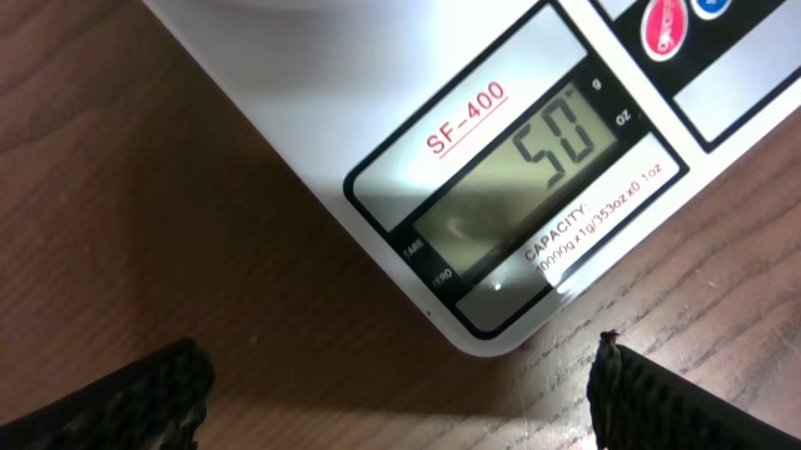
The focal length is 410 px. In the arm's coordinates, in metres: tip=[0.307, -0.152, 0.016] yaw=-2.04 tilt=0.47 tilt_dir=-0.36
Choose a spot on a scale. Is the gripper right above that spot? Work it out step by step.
Scale: pixel (502, 131)
Spot straight below the gripper: (405, 338)
Error right in the image ≈ 0.024 m
Error up in the image ≈ 0.057 m
Image right, in the arm's axes = (cos(yaw), sin(yaw)) = (cos(-2.04), sin(-2.04)) = (-0.452, -0.892)
Image up, in the arm's axes = (-sin(yaw), cos(yaw)) = (0.892, -0.452)
Move = error right * image right + error up * image up = 0.024 * (-0.452, -0.892) + 0.057 * (0.892, -0.452) = (0.040, -0.047) m
Goal = tip + move = (0.307, -0.152) + (0.040, -0.047) = (0.347, -0.199) m
Length of the move = sqrt(0.040^2 + (-0.047)^2) = 0.062 m
Lined up (within 0.02 m)? 0.062 >= 0.02, so no
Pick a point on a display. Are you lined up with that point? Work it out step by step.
Display: pixel (498, 200)
Spot straight below the gripper: (405, 338)
Error right in the image ≈ 0.023 m
Error up in the image ≈ 0.040 m
Image right, in the arm's axes = (cos(yaw), sin(yaw)) = (cos(-2.04), sin(-2.04)) = (-0.452, -0.892)
Image up, in the arm's axes = (-sin(yaw), cos(yaw)) = (0.892, -0.452)
Move = error right * image right + error up * image up = 0.023 * (-0.452, -0.892) + 0.040 * (0.892, -0.452) = (0.025, -0.039) m
Goal = tip + move = (0.307, -0.152) + (0.025, -0.039) = (0.332, -0.191) m
Length of the move = sqrt(0.025^2 + (-0.039)^2) = 0.046 m
Lined up (within 0.02 m)? 0.046 >= 0.02, so no
